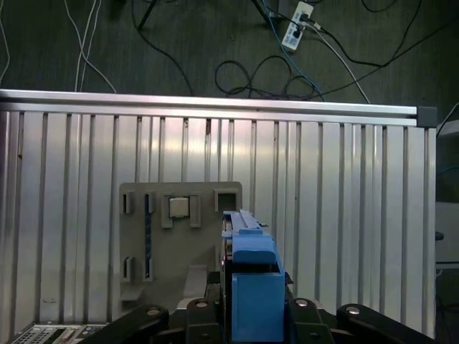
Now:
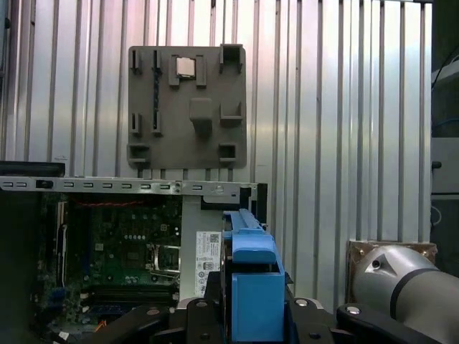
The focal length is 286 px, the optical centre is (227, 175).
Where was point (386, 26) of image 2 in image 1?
[389, 150]
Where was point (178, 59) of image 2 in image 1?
[171, 200]
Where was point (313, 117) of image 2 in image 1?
[314, 252]
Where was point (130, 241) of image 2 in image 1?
out of view
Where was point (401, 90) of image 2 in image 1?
[406, 218]
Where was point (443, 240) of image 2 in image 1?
[446, 290]
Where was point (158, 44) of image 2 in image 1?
[150, 181]
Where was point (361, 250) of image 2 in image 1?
out of view
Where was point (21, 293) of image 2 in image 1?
out of view
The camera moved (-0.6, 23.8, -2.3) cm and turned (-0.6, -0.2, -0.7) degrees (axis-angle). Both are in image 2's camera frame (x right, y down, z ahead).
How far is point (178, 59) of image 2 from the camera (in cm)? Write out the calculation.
Match in image 1: (171, 200)
Lens distortion: small
Without the rotation = (171, 200) rotated by (0.6, 0.2, 0.7) degrees = (172, 196)
Parallax in y = 196 - 59 = 137 px
Pixels from centre = 196 - 175 = 21 px
Depth = (focal length * move down - pixels from centre * move ahead) / parallax = (286 * 23.8 - 21 * (-2.3)) / 137 = (6806.8 - (-48.3)) / 137 = 6855.1 / 137 = 50.0 cm
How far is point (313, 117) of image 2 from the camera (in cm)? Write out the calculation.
Match in image 1: (314, 252)
Lens distortion: small
Without the rotation = (314, 252) rotated by (0.6, 0.2, 0.7) degrees = (314, 250)
Parallax in y = 250 - 117 = 133 px
Pixels from centre = 250 - 175 = 75 px
Depth = (focal length * move down - pixels from centre * move ahead) / parallax = (286 * 23.8 - 75 * (-2.3)) / 133 = (6806.8 - (-172.5)) / 133 = 6979.3 / 133 = 52.5 cm
